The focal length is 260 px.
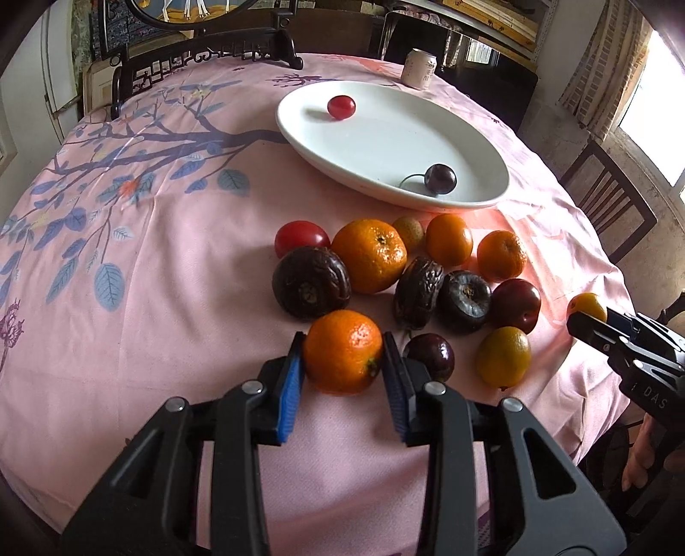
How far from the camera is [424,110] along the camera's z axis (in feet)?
1.02

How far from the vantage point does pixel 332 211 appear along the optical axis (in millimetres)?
194

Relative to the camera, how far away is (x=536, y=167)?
333 millimetres

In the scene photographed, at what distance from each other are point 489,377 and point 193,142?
0.33 m

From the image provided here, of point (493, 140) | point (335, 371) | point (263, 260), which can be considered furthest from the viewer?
point (493, 140)

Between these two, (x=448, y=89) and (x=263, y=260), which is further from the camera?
(x=448, y=89)

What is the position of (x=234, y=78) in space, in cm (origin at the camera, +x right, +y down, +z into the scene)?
(-19.2, -34.4, 34.7)

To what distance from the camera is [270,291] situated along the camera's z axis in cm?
15.1

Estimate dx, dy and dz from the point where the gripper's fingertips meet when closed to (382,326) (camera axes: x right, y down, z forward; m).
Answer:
(0.024, -0.003, 0.020)

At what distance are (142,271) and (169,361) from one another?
0.07 meters

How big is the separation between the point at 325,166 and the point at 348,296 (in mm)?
100

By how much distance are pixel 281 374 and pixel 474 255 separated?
0.18 m

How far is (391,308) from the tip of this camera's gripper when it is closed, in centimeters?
4.1

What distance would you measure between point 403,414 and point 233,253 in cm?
14.0

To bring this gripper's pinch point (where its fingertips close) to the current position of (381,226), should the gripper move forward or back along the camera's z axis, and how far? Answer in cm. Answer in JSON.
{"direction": "forward", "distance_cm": 2.1}

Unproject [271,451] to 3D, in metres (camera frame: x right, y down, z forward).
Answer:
(-0.034, 0.087, 0.102)

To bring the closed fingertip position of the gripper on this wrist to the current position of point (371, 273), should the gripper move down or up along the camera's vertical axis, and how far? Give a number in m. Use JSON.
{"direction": "up", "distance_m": 0.033}

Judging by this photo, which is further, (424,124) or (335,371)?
(424,124)

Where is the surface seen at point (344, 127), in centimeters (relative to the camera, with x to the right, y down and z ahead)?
(0.2, -16.1, 26.3)

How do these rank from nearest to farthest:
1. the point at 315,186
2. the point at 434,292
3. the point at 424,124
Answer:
the point at 434,292 < the point at 315,186 < the point at 424,124

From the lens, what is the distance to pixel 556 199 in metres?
0.29

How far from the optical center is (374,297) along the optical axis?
0.16 m

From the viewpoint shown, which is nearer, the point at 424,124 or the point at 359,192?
the point at 359,192

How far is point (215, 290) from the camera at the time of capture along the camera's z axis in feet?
0.48

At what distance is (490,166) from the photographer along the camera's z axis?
0.25m

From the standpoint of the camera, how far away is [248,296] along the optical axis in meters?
0.15
